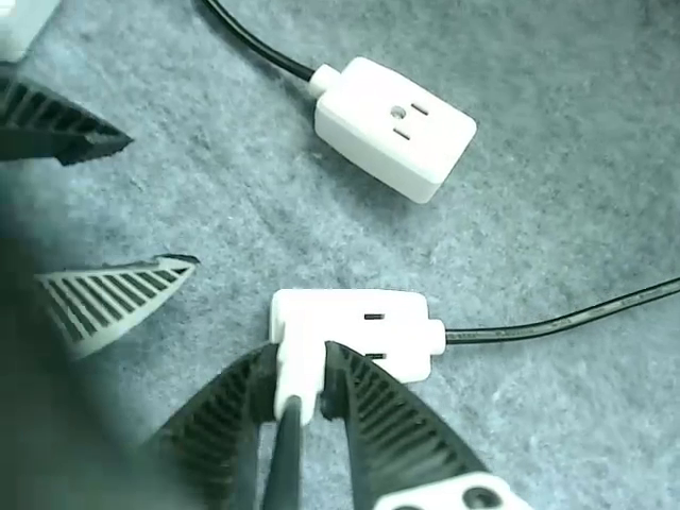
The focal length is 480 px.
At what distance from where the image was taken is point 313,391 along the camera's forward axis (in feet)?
0.35

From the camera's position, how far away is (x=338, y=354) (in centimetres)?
11.5

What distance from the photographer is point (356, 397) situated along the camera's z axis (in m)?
0.10

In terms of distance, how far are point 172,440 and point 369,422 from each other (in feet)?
0.12

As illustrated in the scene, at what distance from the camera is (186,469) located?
3.18 inches

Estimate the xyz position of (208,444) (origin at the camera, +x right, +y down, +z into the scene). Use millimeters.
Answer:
(-26, 34, 86)

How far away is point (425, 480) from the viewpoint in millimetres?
79

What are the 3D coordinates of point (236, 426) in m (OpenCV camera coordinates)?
(-0.022, 0.032, 0.090)

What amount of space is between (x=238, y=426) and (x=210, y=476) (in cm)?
1.1

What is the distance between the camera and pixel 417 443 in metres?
0.09

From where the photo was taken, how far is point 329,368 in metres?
0.11

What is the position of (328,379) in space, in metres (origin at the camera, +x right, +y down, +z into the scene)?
(-0.005, 0.029, 0.111)

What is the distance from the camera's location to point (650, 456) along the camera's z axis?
0.19 meters

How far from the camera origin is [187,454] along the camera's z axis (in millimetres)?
83
